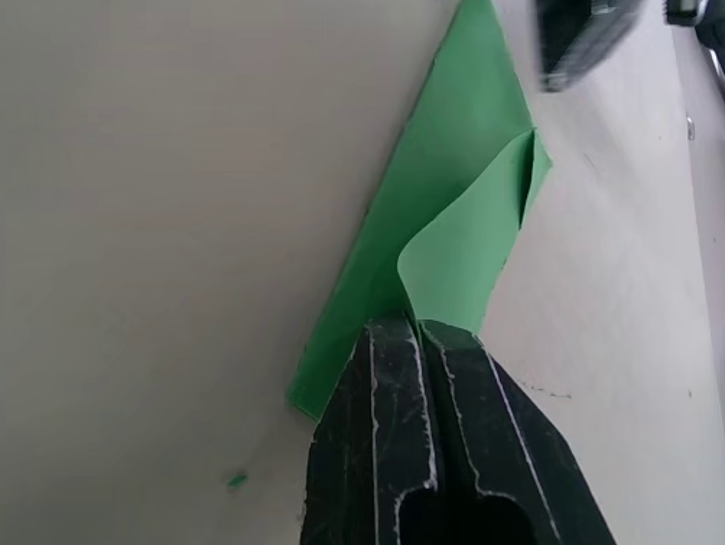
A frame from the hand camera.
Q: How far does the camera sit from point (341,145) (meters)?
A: 0.114 m
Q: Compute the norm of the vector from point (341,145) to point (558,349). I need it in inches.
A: 3.6 in
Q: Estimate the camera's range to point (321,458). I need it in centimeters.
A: 6.7 cm
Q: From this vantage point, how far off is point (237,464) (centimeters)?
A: 8.7 cm
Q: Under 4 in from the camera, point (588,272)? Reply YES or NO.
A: NO
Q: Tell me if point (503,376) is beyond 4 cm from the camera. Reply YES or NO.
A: YES
